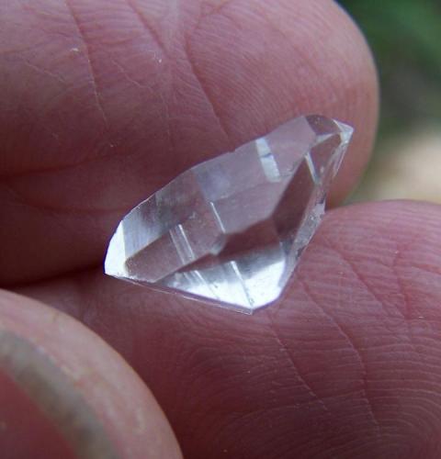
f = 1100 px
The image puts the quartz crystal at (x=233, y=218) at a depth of 5.8 centimetres.
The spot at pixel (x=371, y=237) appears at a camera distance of 6.7 centimetres.
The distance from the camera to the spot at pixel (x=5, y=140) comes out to 6.8 centimetres.
